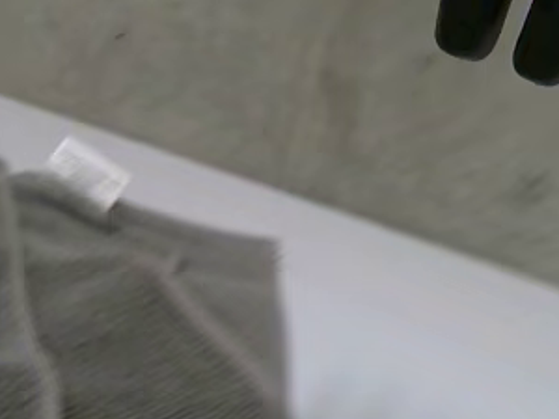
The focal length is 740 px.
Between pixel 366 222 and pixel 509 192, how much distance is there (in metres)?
0.129

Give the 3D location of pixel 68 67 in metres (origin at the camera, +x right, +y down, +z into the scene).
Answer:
(-0.226, -0.151, 0.781)

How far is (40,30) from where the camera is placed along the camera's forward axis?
785 mm

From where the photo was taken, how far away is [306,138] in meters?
0.692

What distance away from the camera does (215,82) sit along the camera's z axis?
2.349 ft

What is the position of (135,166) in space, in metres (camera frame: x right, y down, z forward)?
(-0.139, -0.041, 0.703)

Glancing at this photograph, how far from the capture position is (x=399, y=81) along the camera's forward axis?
25.40 inches

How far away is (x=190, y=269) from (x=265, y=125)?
8.50 inches

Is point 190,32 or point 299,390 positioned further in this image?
point 190,32

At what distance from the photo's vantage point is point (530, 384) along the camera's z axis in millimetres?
495

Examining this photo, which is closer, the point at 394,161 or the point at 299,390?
the point at 299,390

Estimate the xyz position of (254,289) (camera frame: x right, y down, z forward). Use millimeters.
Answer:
(-19, 59, 534)

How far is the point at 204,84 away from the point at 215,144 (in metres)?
0.059

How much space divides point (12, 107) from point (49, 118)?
0.050 meters

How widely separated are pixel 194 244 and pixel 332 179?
180mm

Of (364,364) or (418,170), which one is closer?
(364,364)

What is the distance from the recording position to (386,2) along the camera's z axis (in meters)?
0.633

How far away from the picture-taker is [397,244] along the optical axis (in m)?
0.638

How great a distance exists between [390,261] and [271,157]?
0.554 feet

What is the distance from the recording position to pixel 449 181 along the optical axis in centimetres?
64.7

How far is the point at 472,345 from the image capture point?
1.722 ft
